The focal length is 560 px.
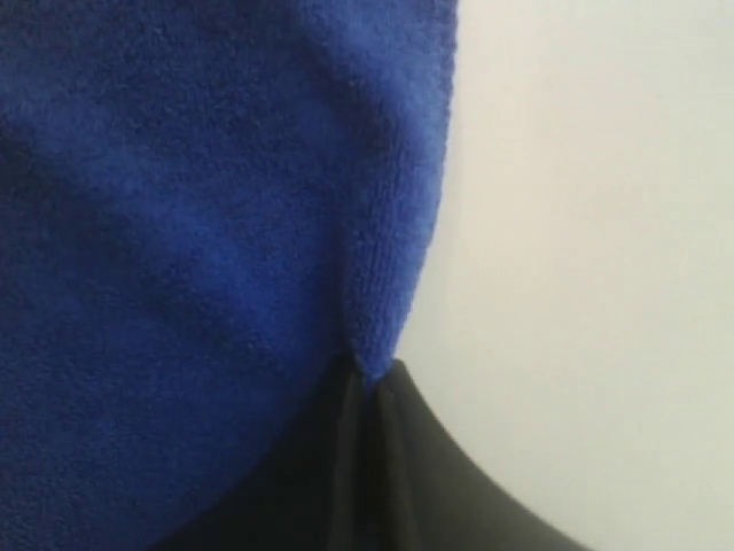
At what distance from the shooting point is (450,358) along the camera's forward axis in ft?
0.425

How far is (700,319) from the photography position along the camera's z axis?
132mm

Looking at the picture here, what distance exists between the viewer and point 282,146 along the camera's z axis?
12.2 cm

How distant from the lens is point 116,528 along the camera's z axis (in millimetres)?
121

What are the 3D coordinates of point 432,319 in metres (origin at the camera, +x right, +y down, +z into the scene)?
(0.015, 0.016, 0.129)

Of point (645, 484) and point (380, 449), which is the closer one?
point (380, 449)

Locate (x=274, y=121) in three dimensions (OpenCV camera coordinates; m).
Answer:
(-0.019, -0.028, 0.121)

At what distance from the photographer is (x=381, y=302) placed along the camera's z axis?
117 millimetres

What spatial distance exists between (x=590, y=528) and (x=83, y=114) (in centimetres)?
14.7

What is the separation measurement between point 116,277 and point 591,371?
10.8 cm

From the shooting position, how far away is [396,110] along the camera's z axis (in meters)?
0.116

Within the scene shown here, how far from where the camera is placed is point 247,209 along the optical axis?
0.122m

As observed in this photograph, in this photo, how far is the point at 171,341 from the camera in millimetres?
122

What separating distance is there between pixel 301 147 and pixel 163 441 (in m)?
0.069

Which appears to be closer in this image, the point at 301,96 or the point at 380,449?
the point at 380,449

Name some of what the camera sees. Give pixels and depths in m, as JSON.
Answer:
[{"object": "blue towel", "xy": [173, 230], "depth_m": 0.119}]

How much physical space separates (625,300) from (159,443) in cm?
10.8
